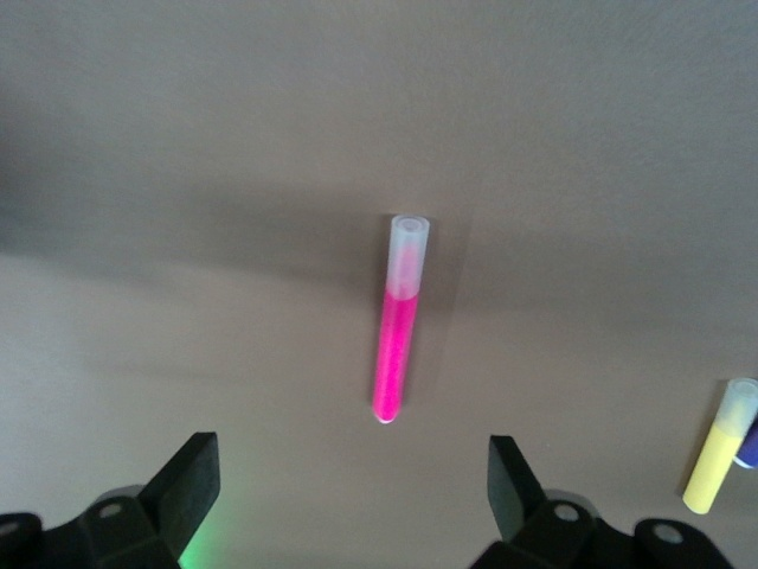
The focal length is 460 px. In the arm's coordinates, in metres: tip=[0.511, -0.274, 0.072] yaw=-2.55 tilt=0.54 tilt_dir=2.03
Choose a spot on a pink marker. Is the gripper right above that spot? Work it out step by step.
Pink marker: pixel (397, 339)
Spot straight below the gripper: (373, 322)
Gap right in the image ≈ 0.012 m
Gap up in the image ≈ -0.002 m
Image right, in the arm's axes = (cos(yaw), sin(yaw)) = (cos(-2.55), sin(-2.55)) = (-0.830, -0.558)
Image up, in the arm's axes = (-sin(yaw), cos(yaw)) = (0.558, -0.830)
Move = gap right × image right + gap up × image up = 0.012 × (-0.830, -0.558) + (-0.002) × (0.558, -0.830) = (-0.011, -0.005) m
New position = tip + move = (0.511, -0.274) + (-0.011, -0.005) = (0.500, -0.279) m
Distance to move = √((-0.011)² + (-0.005)²) = 0.012 m
Lined up (within 0.02 m)? 0.012 < 0.02, so yes
